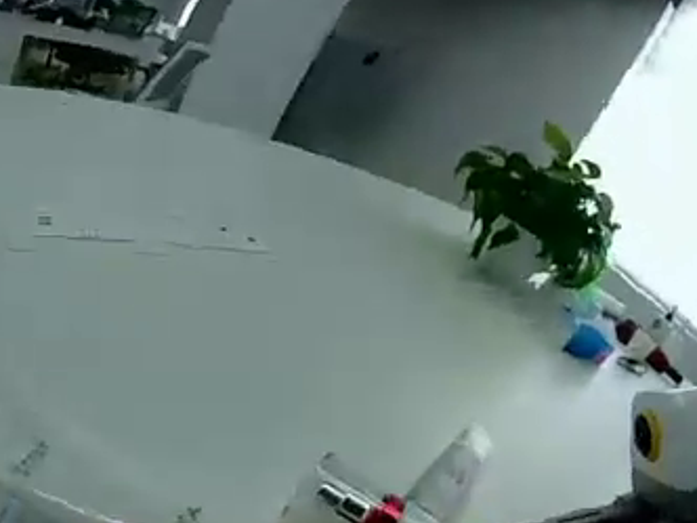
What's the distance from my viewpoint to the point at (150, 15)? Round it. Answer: 285 cm
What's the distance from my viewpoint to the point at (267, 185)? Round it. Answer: 72 cm
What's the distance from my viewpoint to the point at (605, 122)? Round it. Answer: 215 cm
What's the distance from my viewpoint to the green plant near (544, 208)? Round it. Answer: 83 cm
